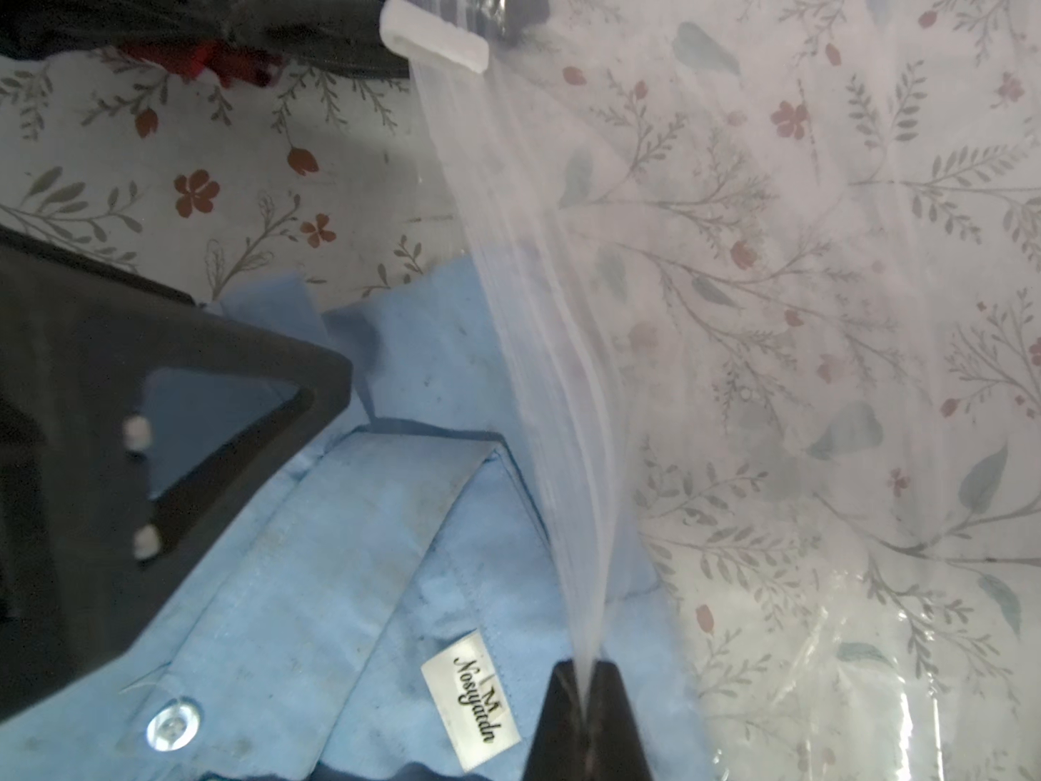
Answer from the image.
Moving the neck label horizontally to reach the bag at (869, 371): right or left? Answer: right
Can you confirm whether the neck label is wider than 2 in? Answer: no
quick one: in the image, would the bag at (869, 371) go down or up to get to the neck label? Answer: down
